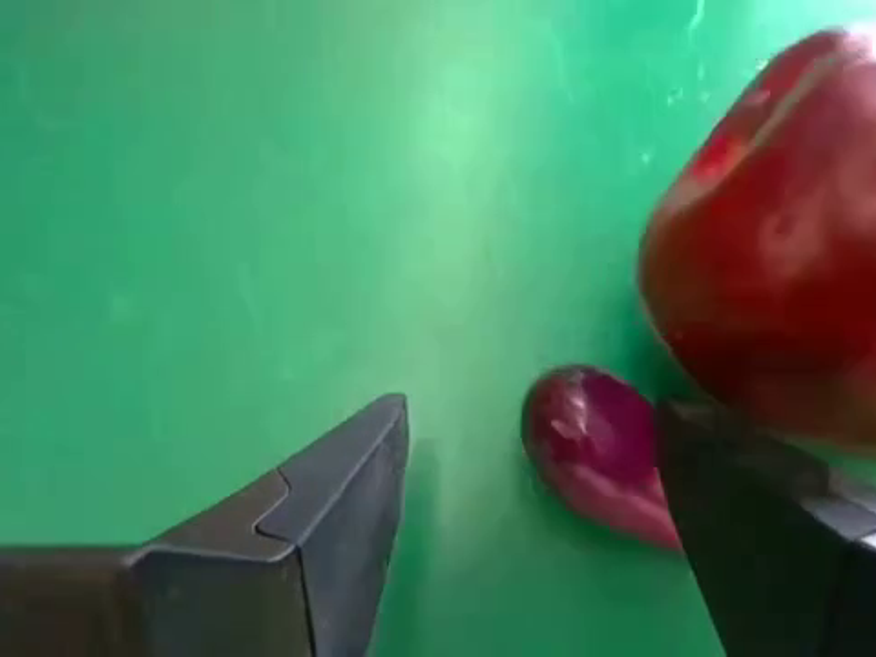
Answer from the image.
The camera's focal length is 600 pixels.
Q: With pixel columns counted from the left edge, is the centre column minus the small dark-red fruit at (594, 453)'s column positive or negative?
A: negative
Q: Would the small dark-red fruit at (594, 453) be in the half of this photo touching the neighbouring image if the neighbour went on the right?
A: yes
